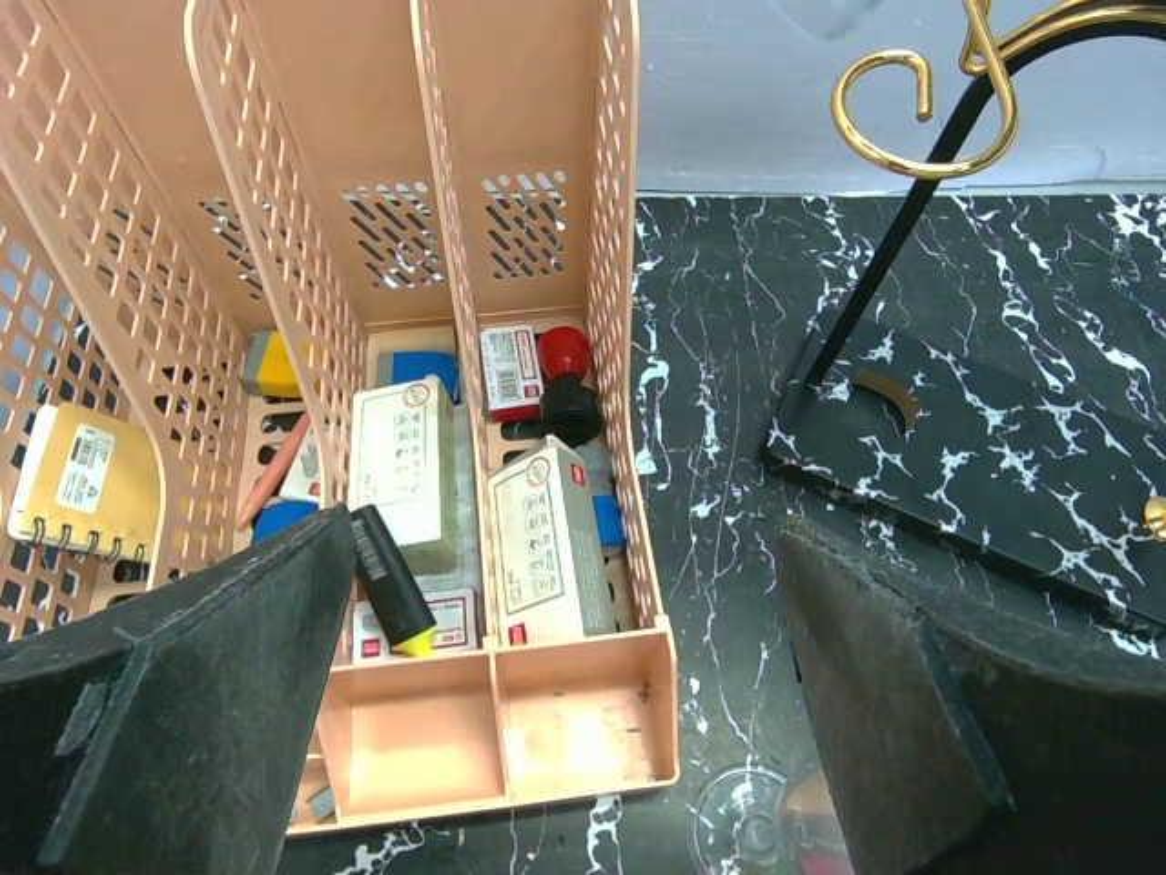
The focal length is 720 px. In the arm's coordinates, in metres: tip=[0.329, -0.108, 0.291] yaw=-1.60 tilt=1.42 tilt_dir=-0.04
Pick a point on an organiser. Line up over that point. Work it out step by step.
Organiser: at (374, 177)
Spot straight below the gripper: (552, 740)
Offset right in the image: about -0.105 m
Offset up in the image: about 0.270 m
Image right, in the arm's axes = (cos(yaw), sin(yaw)) = (cos(-1.60), sin(-1.60)) = (-0.029, -1.000)
Image up, in the arm's axes = (-sin(yaw), cos(yaw)) = (1.000, -0.029)
Move = offset right * image right + offset up * image up = -0.105 * (-0.029, -1.000) + 0.270 * (1.000, -0.029) = (0.273, 0.097) m
New position = tip + move = (0.329, -0.108) + (0.273, 0.097) = (0.602, -0.011) m
Length of the move = sqrt(0.273^2 + 0.097^2) = 0.290 m
Lined up before moving (within 0.02 m)? 0.290 >= 0.02, so no
